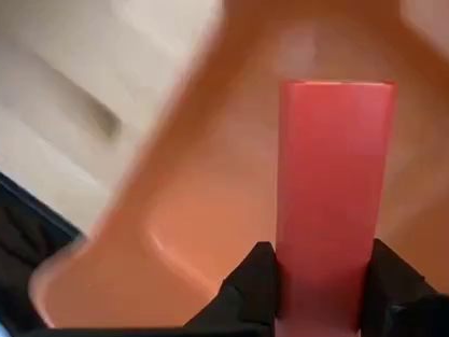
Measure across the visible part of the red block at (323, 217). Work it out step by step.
Real size ~ 2.3 cm
Edges: (278, 215), (374, 221)
Apparent size = sqrt((374 - 278)**2 + (221 - 215)**2) = 96 px
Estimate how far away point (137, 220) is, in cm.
22.1
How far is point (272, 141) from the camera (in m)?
0.187
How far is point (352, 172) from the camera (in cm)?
7.7
